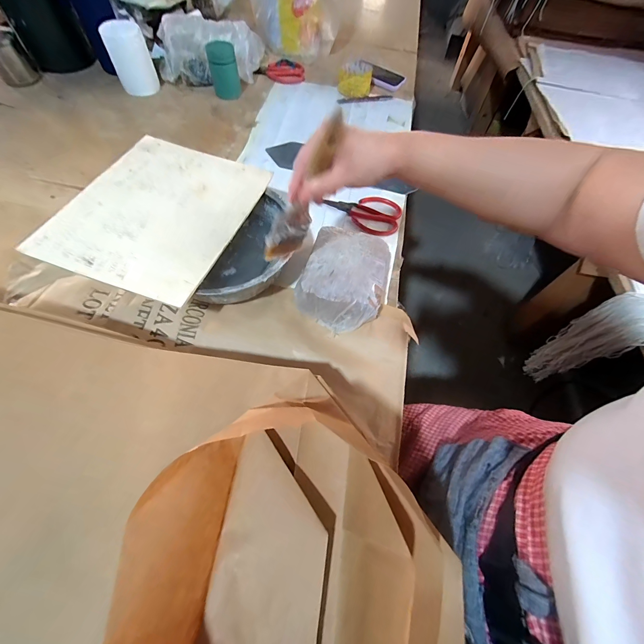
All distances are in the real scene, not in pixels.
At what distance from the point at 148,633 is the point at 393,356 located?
0.35m

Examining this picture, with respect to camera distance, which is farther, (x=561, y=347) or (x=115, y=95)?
(x=561, y=347)

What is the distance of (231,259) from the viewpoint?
0.42m

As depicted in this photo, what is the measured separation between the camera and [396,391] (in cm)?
40.0

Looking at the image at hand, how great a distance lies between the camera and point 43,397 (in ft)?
0.92

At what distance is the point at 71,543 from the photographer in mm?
237

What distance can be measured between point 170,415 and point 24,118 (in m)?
0.79

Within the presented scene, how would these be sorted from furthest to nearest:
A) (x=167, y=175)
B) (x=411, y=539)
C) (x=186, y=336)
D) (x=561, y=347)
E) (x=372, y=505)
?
1. (x=561, y=347)
2. (x=167, y=175)
3. (x=186, y=336)
4. (x=372, y=505)
5. (x=411, y=539)

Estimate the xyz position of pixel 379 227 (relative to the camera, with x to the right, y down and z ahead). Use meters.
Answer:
(0.108, -0.177, 0.556)

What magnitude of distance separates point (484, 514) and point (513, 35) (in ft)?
6.54

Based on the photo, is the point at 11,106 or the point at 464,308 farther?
the point at 464,308

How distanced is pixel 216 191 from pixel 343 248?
21.6 centimetres

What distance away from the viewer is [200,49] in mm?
709

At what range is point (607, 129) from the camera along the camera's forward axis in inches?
43.65

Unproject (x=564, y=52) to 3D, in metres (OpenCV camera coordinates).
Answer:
(1.088, -1.211, 1.336)

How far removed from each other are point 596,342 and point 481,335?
1.685ft

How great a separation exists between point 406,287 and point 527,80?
3.113ft

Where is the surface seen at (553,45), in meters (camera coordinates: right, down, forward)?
(1.063, -1.268, 1.363)

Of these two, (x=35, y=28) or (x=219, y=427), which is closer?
(x=219, y=427)

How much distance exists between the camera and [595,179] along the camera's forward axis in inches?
10.45

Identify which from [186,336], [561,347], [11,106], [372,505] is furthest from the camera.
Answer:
[561,347]

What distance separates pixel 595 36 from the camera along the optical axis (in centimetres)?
134.7

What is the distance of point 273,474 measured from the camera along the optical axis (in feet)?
0.84
